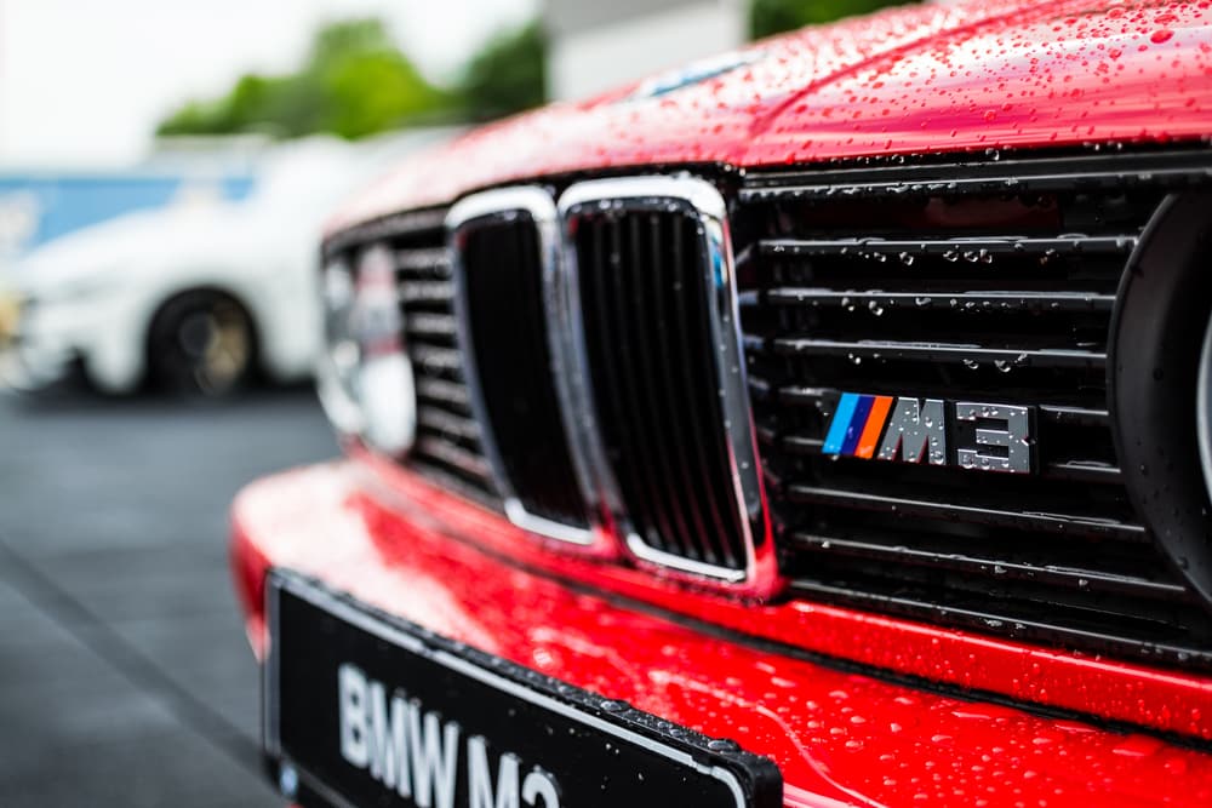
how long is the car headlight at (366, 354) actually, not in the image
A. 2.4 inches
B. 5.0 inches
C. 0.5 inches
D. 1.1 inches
B
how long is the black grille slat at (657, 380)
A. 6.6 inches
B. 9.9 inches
A
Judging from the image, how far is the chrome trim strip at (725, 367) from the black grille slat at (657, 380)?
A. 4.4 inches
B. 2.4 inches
B
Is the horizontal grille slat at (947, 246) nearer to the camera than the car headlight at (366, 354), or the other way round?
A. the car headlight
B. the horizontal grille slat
B
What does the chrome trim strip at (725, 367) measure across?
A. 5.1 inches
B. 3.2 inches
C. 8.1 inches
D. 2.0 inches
B
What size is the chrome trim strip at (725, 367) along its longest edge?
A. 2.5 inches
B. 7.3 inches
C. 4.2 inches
B
